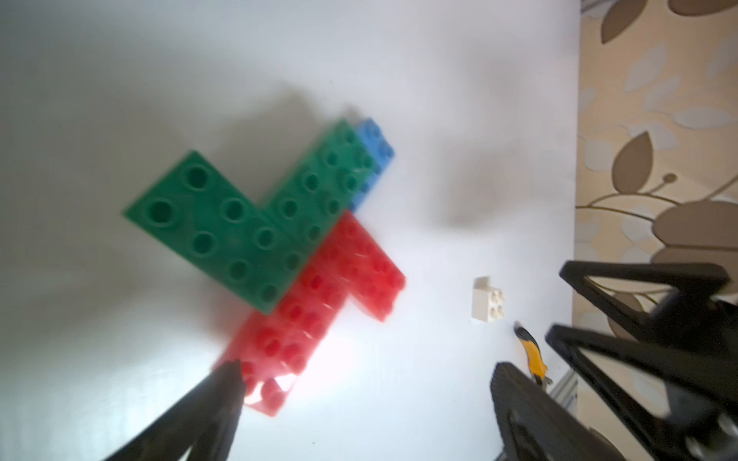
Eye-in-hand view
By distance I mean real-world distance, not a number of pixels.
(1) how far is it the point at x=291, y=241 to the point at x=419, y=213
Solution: 137 mm.
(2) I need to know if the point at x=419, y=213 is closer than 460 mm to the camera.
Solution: Yes.
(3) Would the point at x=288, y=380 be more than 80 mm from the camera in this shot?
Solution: Yes.
